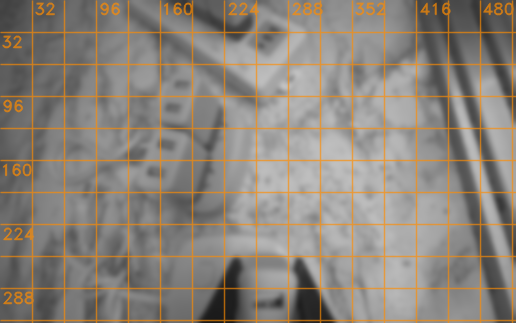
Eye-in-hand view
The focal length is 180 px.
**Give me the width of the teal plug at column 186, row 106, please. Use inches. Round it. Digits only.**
2

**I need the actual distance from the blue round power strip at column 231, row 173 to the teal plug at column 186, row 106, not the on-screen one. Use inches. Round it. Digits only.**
2

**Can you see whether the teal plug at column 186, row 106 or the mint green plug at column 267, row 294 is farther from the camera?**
teal plug

